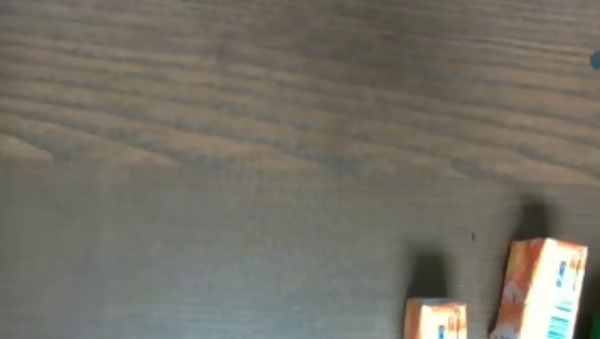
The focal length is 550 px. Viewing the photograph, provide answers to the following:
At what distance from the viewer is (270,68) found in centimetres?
34.9

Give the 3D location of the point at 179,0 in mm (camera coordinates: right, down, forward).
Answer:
(-74, -104, 356)

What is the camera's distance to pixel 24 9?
0.355 m

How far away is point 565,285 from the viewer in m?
0.275

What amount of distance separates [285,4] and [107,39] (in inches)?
4.40

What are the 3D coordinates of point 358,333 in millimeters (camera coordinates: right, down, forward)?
(35, 98, 322)

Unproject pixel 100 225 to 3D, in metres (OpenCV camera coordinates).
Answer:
(-0.117, 0.033, 0.333)

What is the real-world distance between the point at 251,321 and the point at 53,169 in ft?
0.488

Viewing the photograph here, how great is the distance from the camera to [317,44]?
351 mm

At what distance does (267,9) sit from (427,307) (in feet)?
0.682

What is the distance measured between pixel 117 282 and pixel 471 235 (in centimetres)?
21.5

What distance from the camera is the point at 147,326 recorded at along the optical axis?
1.060 feet

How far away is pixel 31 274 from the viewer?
328mm

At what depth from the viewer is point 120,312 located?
0.325 m

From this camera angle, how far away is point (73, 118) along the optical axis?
34.3 centimetres

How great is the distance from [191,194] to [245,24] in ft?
0.366

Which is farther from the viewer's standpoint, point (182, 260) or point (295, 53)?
point (295, 53)

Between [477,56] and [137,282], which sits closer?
[137,282]

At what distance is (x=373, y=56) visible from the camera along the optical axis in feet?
1.149

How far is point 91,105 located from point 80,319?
0.418 ft
